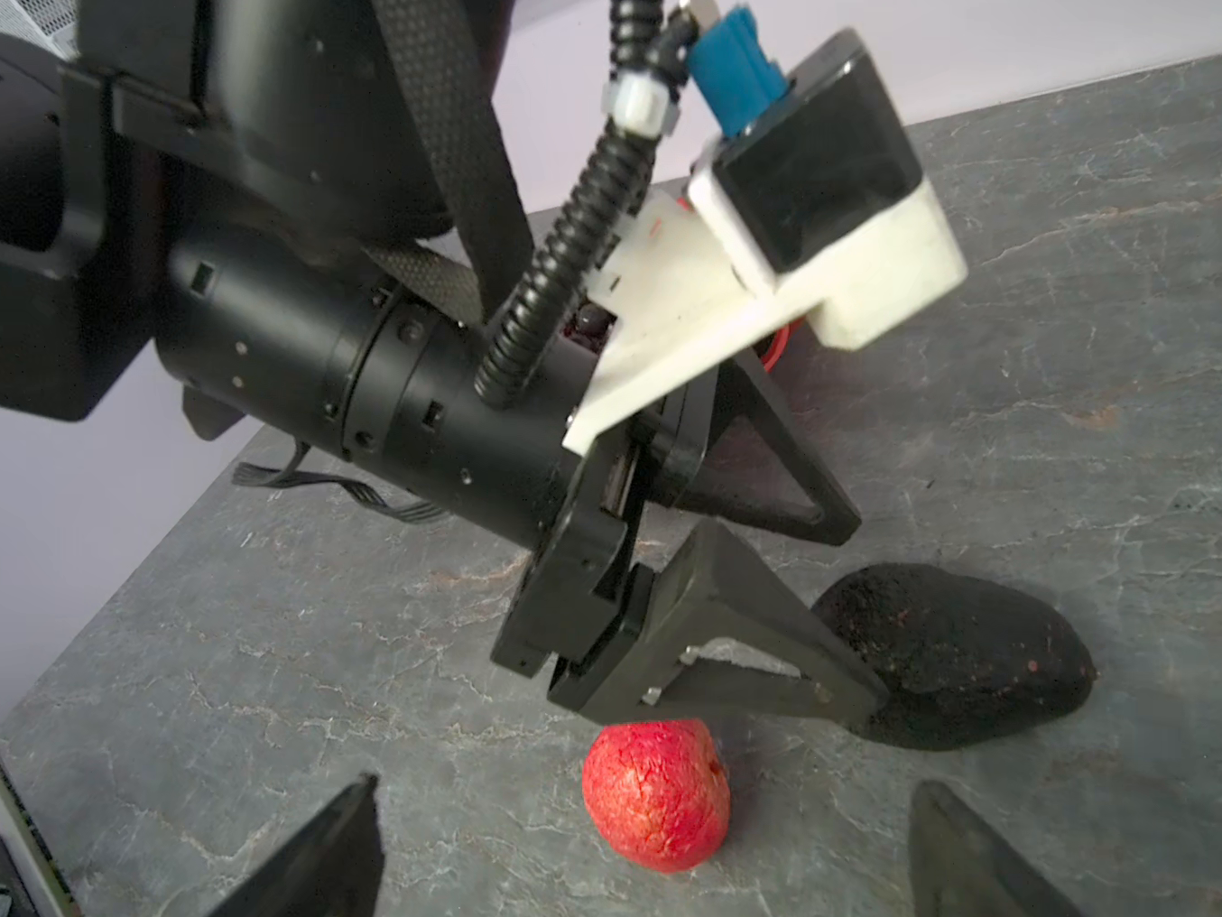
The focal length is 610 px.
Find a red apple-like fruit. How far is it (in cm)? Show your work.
Pixel: (653, 771)
Edges: (586, 804), (729, 791)
Apparent size = √((729 - 586)² + (804 - 791)²) = 144 px
True size ≈ 5.1 cm
Depth = focal length × true size / apparent size = 610 × 5.1 / 144 = 21.6 cm
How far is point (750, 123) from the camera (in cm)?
10.2
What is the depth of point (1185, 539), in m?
0.231
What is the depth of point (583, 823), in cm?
26.4
